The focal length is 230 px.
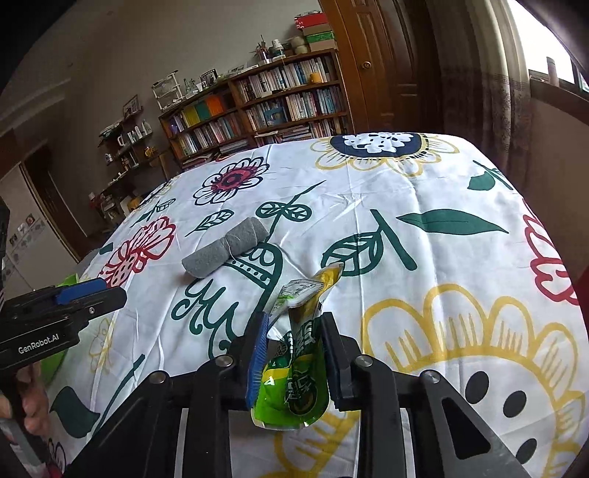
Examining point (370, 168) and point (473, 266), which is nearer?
point (473, 266)

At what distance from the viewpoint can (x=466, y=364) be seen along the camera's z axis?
0.314 ft

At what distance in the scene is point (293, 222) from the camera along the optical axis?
229mm

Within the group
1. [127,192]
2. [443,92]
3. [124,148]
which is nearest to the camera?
[443,92]

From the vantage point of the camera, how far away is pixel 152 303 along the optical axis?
20.7cm

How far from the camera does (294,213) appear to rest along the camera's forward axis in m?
0.240

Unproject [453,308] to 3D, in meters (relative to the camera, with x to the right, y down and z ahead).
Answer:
(0.105, 0.033, 0.123)

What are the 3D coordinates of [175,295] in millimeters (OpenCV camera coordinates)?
(-123, 36, 206)

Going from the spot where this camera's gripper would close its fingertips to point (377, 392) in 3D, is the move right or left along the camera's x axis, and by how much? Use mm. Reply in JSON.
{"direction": "right", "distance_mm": 24}

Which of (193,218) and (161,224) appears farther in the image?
(161,224)

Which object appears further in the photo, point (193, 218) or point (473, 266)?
point (193, 218)

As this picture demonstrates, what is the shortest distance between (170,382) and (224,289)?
5.03 inches

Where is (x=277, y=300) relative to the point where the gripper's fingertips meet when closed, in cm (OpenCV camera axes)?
(-1.3, -1.1, 1.1)

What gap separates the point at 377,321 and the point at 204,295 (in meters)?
0.148

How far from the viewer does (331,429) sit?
0.098 meters

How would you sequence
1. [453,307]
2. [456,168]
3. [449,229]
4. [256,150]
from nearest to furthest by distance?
[453,307] → [449,229] → [456,168] → [256,150]

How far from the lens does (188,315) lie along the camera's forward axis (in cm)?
18.0

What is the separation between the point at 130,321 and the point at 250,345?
7.92 inches

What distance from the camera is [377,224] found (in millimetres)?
196

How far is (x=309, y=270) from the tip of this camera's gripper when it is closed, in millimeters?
60

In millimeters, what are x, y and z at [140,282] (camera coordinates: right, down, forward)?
(-199, 30, 239)

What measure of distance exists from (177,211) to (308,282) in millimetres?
303

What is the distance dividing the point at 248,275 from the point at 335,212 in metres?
0.106

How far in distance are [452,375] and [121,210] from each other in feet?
10.664

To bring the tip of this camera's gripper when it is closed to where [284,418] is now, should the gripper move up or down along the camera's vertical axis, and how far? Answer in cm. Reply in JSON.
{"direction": "down", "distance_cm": 3.9}

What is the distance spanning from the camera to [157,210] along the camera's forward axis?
39.7 cm

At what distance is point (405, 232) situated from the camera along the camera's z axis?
0.179 m
